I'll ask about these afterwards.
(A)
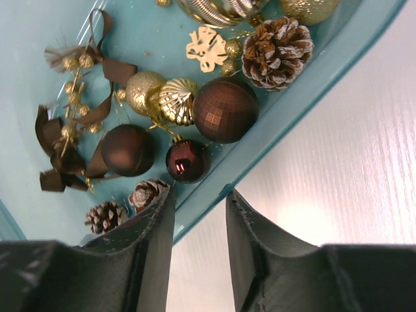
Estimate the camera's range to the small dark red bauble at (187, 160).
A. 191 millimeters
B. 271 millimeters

A

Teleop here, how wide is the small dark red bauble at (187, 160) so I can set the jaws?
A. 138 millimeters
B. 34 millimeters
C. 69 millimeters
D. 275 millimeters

B

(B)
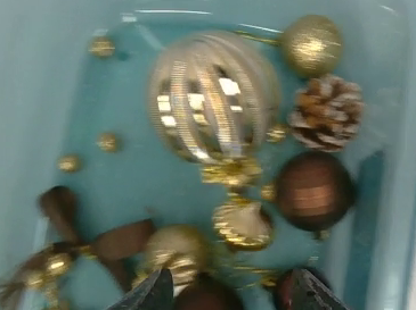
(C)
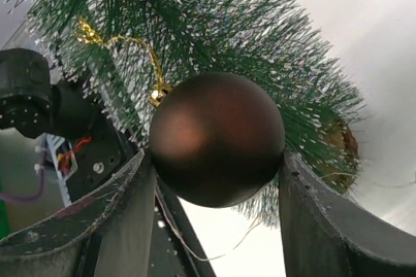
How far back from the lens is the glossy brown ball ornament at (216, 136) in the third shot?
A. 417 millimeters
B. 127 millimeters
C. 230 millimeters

B

